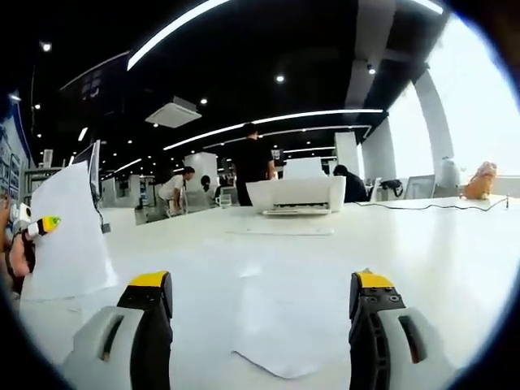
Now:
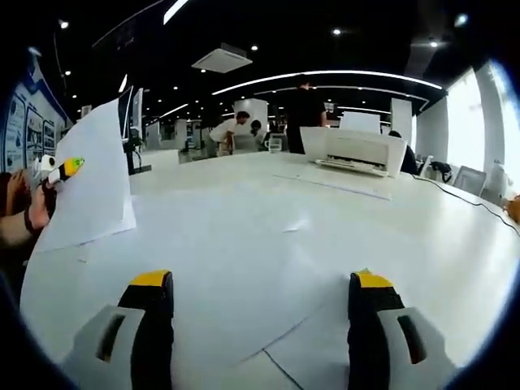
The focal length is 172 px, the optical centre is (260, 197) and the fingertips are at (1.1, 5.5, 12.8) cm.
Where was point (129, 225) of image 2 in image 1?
[111, 282]
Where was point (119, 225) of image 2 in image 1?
[103, 281]
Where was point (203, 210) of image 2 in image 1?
[172, 268]
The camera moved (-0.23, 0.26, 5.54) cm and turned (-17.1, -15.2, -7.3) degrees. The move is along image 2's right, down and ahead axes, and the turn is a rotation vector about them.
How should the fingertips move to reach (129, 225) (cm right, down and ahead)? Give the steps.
In image 1: (111, 282)
Lens distortion: too large to triangulate
Estimated depth: about 17.0 cm
Right of the camera: about -16.7 cm
Down from the camera: about 3.6 cm
Offset = (right, down, depth) - fingertips = (-16.7, 3.6, 17.0) - (1.1, 5.5, 12.8) = (-17.8, -1.9, 4.2) cm
Between the fingers? no
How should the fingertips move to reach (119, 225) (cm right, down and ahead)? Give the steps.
In image 1: (103, 281)
Lens distortion: too large to triangulate
Estimated depth: about 16.1 cm
Right of the camera: about -17.8 cm
Down from the camera: about 3.6 cm
Offset = (right, down, depth) - fingertips = (-17.8, 3.6, 16.1) - (1.1, 5.5, 12.8) = (-18.9, -1.9, 3.3) cm
Between the fingers? no
